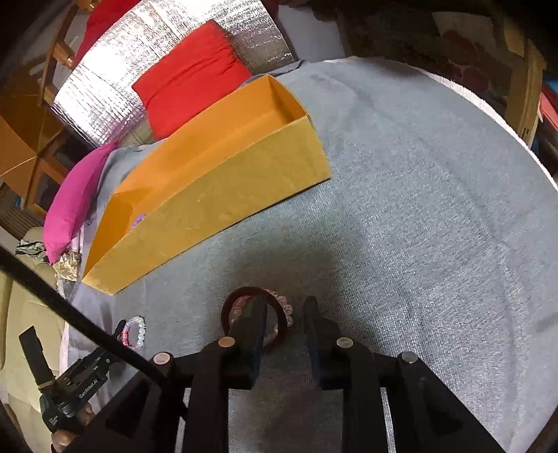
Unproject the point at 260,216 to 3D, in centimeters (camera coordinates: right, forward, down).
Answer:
(-2.0, 18.9, -2.6)

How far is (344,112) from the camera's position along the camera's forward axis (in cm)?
20.8

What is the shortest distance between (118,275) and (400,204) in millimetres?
318

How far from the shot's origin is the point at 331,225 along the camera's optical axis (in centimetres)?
15.7

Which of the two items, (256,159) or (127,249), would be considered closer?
(256,159)

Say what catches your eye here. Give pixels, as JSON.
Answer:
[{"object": "pink bead bracelet", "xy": [286, 307]}, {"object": "black cable", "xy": [70, 309]}, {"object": "dark red bangle", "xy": [228, 306]}]

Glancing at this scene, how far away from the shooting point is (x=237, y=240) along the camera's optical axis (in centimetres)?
18.7

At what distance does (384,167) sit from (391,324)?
12.6 centimetres

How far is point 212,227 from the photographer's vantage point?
0.622ft

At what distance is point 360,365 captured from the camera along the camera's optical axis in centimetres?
6.2

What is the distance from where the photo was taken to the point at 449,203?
4.77 inches

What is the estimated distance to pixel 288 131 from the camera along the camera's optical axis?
0.128 m

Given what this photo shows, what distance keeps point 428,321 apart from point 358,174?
12.7 cm

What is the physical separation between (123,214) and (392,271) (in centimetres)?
44.8

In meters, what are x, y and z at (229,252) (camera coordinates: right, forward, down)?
(-0.047, 0.184, 0.006)

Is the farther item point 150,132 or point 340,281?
point 150,132

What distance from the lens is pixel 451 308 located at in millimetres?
96

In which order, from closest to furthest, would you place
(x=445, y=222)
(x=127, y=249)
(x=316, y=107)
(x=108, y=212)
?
(x=445, y=222) < (x=127, y=249) < (x=316, y=107) < (x=108, y=212)
